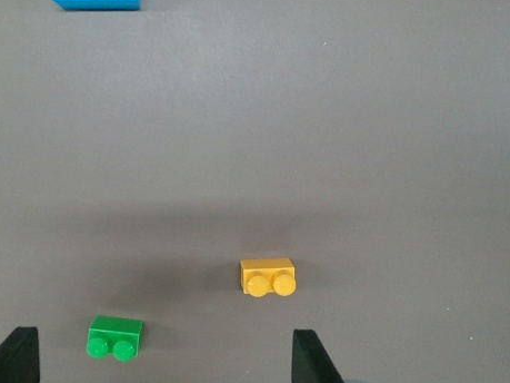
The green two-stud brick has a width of 0.064m.
